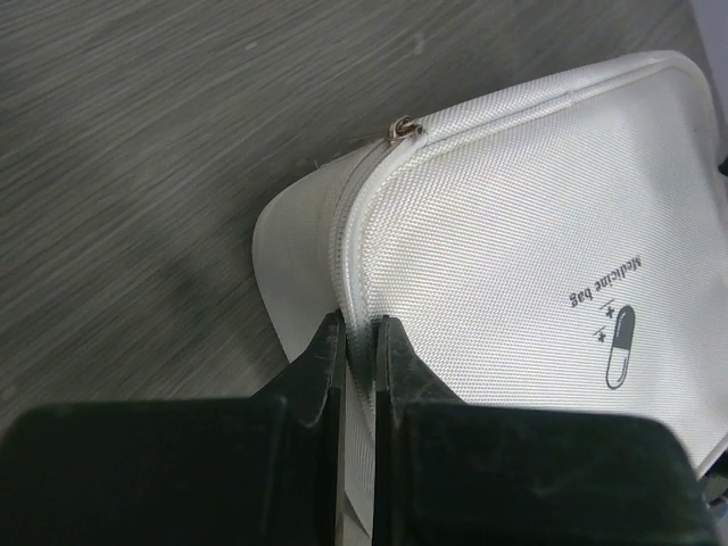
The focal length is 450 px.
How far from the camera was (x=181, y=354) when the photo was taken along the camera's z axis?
0.629 ft

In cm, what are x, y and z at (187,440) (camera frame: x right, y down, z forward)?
(-1.3, 1.2, 3.3)

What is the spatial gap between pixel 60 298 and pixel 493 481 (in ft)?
0.613

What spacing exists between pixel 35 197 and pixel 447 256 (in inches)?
6.04

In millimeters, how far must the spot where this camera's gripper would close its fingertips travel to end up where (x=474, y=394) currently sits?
52

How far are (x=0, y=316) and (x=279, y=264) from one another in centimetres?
10.2

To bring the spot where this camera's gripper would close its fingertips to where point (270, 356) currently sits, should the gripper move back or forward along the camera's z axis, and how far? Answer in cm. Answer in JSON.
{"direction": "forward", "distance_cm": 6.2}

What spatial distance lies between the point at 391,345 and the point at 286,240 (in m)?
0.072

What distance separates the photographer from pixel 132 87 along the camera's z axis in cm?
18.0

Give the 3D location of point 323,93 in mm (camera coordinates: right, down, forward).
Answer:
(-20, -91, 224)

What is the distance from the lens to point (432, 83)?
0.849 ft

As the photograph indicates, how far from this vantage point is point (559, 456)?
0.032m

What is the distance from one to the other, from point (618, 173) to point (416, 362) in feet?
0.524

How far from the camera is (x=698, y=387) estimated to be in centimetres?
24.4

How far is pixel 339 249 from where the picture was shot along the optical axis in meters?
0.128

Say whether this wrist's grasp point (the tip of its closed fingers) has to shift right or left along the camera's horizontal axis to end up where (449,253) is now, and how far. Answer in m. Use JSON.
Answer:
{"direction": "right", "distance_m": 0.032}

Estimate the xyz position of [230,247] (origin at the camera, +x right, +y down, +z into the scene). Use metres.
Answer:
(-0.061, -0.013, 0.202)

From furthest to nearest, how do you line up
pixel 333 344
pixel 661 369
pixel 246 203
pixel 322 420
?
pixel 661 369 → pixel 246 203 → pixel 333 344 → pixel 322 420

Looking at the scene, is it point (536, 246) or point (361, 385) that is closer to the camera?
point (361, 385)

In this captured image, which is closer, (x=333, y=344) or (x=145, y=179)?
(x=333, y=344)

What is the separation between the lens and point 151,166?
0.606 feet

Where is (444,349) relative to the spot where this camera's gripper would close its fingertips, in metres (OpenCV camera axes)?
(0.030, 0.009, 0.004)

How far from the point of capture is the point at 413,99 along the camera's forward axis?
252 mm

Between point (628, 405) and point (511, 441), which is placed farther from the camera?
point (628, 405)

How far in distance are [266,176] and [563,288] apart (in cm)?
14.1

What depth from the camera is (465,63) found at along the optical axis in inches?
10.69

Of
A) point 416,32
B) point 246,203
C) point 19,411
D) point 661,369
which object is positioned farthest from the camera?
point 416,32
